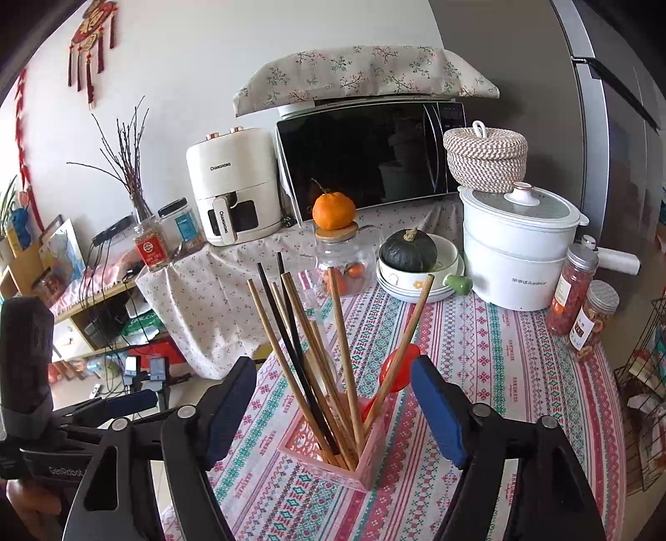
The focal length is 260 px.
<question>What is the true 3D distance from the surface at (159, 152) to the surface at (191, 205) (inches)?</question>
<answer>12.2 inches</answer>
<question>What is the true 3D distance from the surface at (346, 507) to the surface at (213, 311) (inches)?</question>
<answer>24.9 inches</answer>
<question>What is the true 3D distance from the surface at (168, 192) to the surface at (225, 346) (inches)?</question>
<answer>23.3 inches</answer>
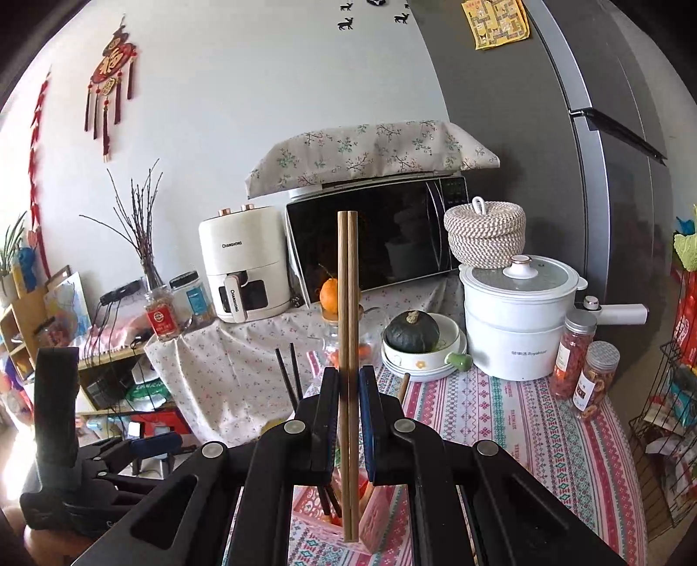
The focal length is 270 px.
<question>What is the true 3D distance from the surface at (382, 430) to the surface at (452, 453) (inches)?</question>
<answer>0.9 inches</answer>
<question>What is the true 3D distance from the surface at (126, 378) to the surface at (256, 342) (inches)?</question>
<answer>25.3 inches</answer>
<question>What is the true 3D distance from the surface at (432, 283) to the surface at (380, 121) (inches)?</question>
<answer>23.4 inches</answer>
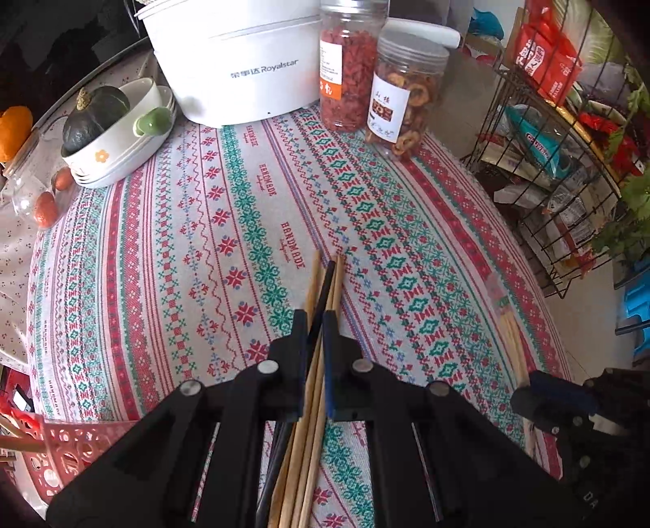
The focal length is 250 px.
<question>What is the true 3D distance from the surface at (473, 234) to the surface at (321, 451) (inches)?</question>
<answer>8.1 inches</answer>
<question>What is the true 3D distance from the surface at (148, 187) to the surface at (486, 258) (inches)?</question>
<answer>13.3 inches</answer>
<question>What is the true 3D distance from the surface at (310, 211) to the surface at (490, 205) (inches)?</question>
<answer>7.1 inches</answer>
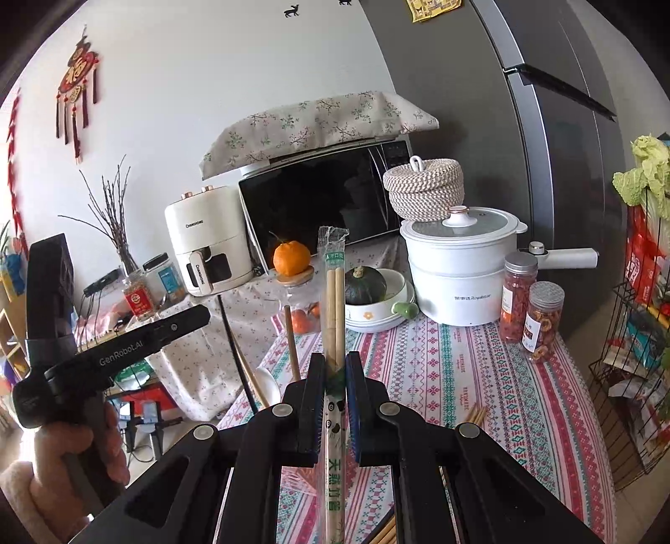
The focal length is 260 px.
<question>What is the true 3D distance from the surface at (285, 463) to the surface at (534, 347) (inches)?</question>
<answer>15.5 inches</answer>
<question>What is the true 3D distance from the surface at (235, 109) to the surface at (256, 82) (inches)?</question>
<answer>5.3 inches</answer>
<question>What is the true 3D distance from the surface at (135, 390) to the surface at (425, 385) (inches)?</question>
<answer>40.2 inches</answer>
